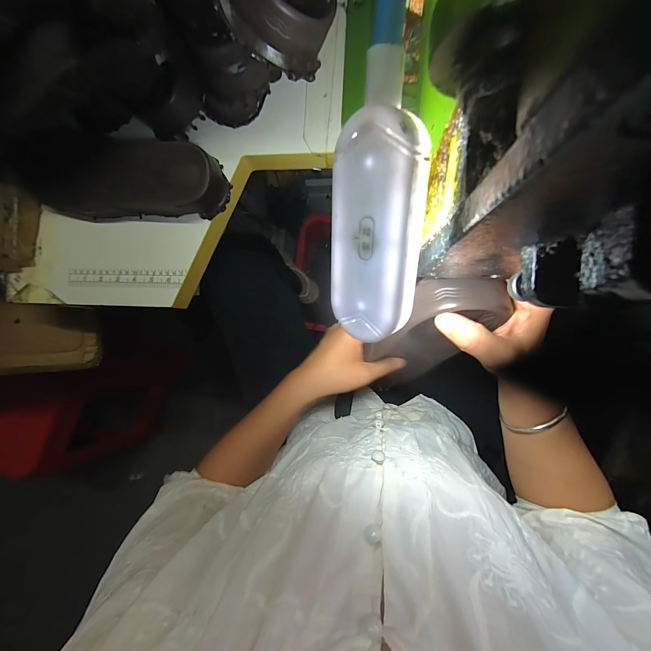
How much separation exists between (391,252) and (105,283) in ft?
1.51

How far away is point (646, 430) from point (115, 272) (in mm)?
998

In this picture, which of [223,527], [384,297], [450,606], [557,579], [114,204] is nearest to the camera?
[384,297]

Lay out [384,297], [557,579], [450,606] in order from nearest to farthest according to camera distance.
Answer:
1. [384,297]
2. [450,606]
3. [557,579]

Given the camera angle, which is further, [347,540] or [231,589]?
[347,540]

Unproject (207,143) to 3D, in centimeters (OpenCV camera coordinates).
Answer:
(-15.7, -24.3, 39.4)

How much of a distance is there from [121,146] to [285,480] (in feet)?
1.39

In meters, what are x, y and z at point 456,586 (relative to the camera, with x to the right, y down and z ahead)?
(0.084, 0.167, 0.189)

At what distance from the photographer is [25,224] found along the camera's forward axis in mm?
421

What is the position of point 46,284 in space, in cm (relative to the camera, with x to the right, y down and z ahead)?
(-39.9, -5.8, 42.3)

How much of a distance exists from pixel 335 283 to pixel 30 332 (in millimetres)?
626

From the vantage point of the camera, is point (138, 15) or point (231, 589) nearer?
point (231, 589)

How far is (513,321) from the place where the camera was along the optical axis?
0.727ft

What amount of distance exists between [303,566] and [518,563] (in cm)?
14.5

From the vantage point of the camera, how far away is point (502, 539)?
0.21m

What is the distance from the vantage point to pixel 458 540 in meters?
0.21

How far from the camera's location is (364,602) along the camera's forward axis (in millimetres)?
187

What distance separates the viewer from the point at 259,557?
0.20 m

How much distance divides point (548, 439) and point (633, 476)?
54.7 centimetres

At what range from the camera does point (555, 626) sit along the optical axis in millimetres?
171

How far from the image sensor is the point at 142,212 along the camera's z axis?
0.39 meters

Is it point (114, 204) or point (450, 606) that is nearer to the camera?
point (450, 606)

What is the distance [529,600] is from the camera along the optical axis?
7.07 inches
